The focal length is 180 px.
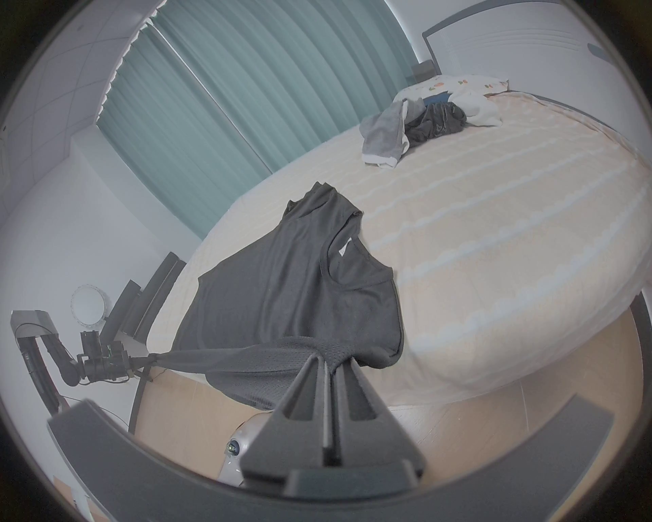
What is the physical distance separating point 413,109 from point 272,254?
536 millimetres

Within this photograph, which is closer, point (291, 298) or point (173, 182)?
point (291, 298)

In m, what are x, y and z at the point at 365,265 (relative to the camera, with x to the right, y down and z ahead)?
(0.054, 0.005, 0.235)

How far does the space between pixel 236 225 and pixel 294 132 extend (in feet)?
3.864

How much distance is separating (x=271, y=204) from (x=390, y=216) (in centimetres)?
57.7

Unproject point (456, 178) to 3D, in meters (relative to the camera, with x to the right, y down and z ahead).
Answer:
(0.231, -0.146, 0.248)

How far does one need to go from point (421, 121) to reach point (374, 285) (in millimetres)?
490

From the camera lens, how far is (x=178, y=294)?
0.693 m

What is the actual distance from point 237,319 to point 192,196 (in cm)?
240.1

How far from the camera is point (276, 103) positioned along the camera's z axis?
1.192 metres

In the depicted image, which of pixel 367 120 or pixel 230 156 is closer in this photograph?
pixel 367 120

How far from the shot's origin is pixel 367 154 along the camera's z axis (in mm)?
438

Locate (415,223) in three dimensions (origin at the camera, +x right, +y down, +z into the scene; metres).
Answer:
(0.132, -0.056, 0.239)

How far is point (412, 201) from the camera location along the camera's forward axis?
10.70 inches

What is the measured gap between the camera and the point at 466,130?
1.085 ft

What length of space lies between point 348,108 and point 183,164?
6.235 ft

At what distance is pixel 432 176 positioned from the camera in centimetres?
28.6

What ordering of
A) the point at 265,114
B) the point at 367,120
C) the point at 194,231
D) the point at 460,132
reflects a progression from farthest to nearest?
the point at 194,231, the point at 265,114, the point at 367,120, the point at 460,132

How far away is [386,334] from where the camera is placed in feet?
0.544

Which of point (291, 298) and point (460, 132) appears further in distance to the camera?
point (460, 132)

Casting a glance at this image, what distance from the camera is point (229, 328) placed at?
11.98 inches

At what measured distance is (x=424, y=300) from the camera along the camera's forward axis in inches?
6.59

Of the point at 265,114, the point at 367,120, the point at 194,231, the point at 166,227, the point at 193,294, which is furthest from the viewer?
the point at 194,231
